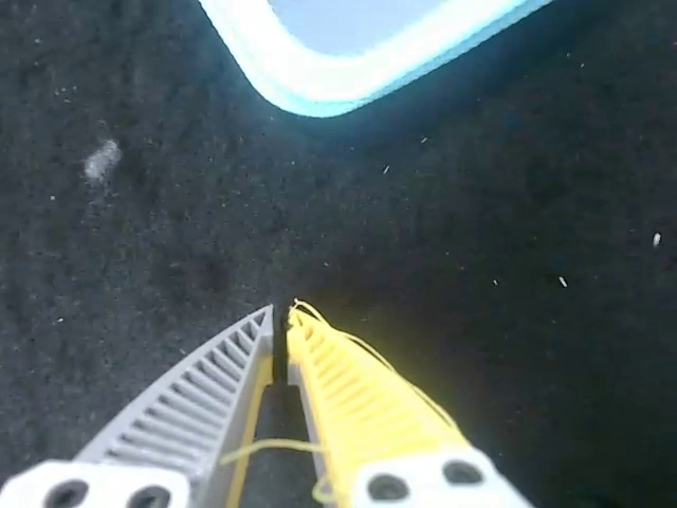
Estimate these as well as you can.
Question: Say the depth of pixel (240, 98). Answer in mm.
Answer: about 142 mm

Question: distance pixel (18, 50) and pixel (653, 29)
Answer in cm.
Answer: about 19.4 cm

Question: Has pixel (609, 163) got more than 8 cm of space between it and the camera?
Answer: yes

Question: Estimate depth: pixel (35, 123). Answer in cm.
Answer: about 14.2 cm

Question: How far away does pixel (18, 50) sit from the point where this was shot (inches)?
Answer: about 5.7 in

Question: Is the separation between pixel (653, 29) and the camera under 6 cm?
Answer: no

